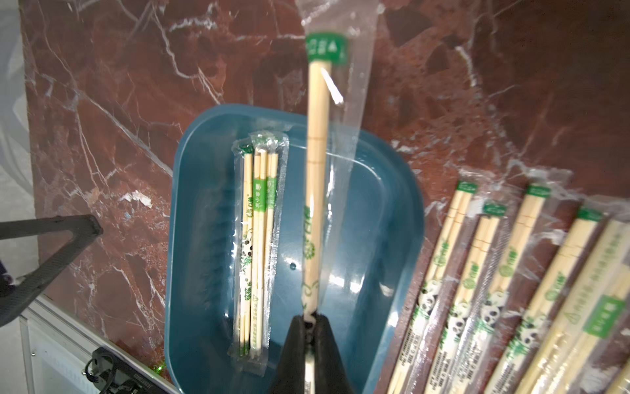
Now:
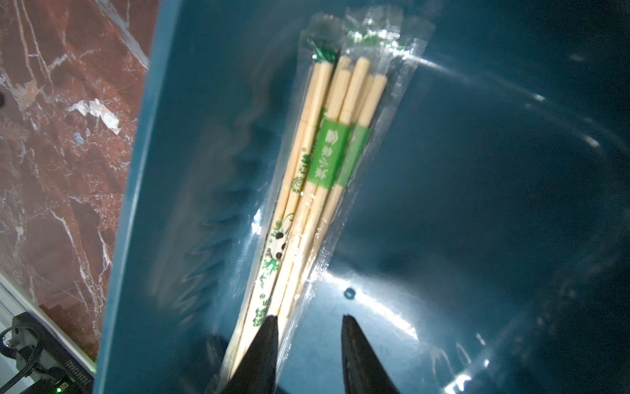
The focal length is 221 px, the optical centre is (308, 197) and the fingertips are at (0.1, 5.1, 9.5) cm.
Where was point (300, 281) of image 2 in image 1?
[265, 266]
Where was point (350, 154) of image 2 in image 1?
[270, 192]
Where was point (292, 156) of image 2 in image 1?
[244, 199]
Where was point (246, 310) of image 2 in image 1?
[239, 291]
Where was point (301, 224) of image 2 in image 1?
[257, 233]
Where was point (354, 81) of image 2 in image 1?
[262, 159]
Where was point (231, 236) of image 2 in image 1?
[223, 250]
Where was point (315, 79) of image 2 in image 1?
[245, 161]
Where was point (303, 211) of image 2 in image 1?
[256, 226]
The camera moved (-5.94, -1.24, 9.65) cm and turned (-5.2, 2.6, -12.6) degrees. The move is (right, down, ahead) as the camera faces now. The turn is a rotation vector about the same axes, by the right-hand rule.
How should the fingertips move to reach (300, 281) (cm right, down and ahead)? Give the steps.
In image 1: (265, 266)
Lens distortion: small
With the camera's turn undone = (265, 266) rotated by (5.2, -2.6, 12.6) degrees = (244, 233)
Disparity in x = 244 - 300 = -56 px
Pixels from centre = 244 - 308 = -64 px
Depth = (focal length * move right - pixels from centre * move ahead) / disparity = (221 * (-5.94) - (-64) * 9.65) / (-56) = (-1312.74 - (-617.6)) / (-56) = -695.14 / (-56) = 12.4 cm
Right of the camera ~ -0.4 cm
Down from the camera ~ 4.4 cm
From the fingertips = (right, down, depth) - fingertips = (-0.4, 4.4, 12.4) - (0.1, 5.1, 9.5) = (-0.5, -0.7, 2.9) cm
Between the fingers? no
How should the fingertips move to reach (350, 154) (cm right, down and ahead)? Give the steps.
In image 1: (270, 192)
Lens distortion: small
With the camera's turn undone = (270, 192) rotated by (5.2, -2.6, 12.6) degrees = (264, 162)
Disparity in x = 264 - 350 = -86 px
Pixels from centre = 264 - 308 = -44 px
Depth = (focal length * move right - pixels from centre * move ahead) / disparity = (221 * (-5.94) - (-44) * 9.65) / (-86) = (-1312.74 - (-424.6)) / (-86) = -888.14 / (-86) = 10.3 cm
Right of the camera = (x - centre x) * depth / focal length = (350 - 308) * 10.3 / 221 = 2.0 cm
Down from the camera = (y - centre y) * depth / focal length = (154 - 197) * 10.3 / 221 = -2.0 cm
From the fingertips = (right, down, depth) - fingertips = (2.0, -2.0, 10.3) - (0.1, 5.1, 9.5) = (1.9, -7.1, 0.8) cm
Between the fingers? no
